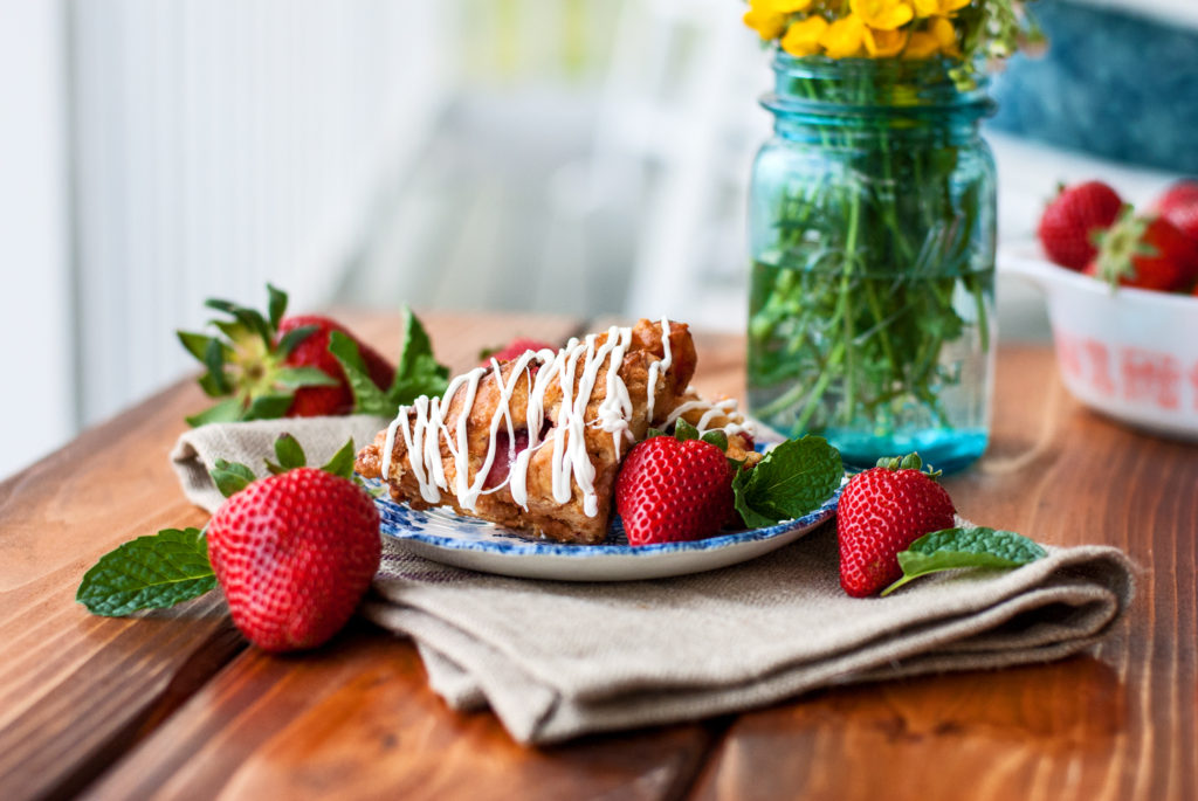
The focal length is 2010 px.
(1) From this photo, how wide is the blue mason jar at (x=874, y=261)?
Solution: Approx. 3.6 inches
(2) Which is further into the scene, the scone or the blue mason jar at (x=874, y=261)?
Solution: The blue mason jar
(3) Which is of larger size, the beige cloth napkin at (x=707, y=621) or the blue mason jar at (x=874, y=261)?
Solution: The beige cloth napkin
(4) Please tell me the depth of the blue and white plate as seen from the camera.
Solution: Approx. 24.3 inches
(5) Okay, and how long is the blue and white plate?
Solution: Approx. 5.5 inches
